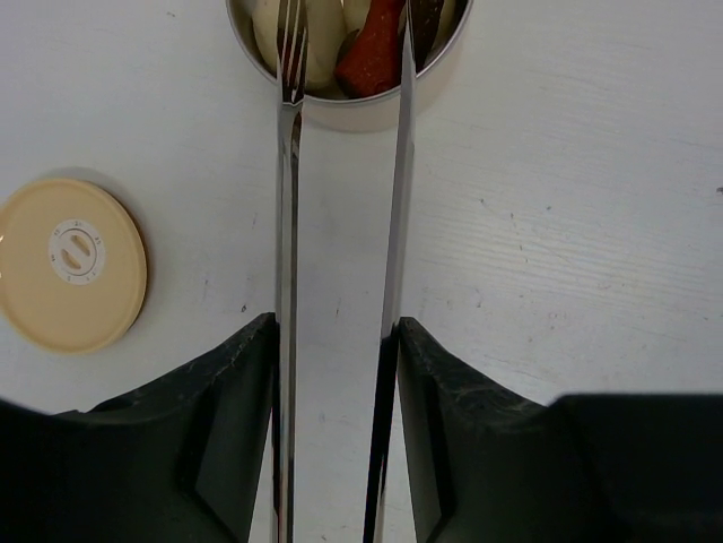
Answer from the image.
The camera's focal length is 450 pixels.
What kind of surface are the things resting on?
A flat, whitish surface with dark marks
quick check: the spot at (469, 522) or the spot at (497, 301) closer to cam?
the spot at (469, 522)
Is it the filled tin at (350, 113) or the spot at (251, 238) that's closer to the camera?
the filled tin at (350, 113)
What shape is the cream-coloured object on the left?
Round, like a disc
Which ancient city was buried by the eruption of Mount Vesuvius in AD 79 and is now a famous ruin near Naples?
The city was Pompeii.
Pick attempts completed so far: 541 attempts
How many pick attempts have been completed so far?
541 attempts
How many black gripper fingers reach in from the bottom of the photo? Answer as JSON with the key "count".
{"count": 2}
